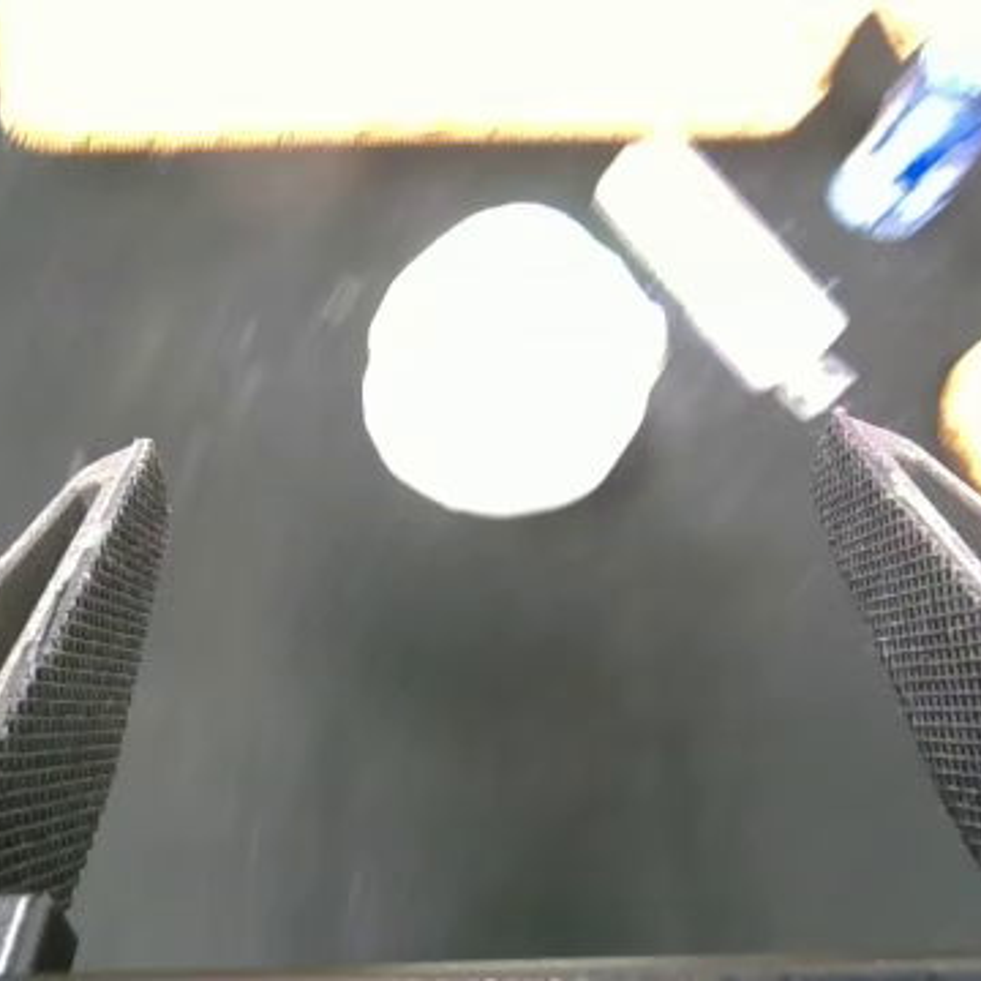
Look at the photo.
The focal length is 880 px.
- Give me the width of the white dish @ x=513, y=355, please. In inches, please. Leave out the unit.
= 4.3
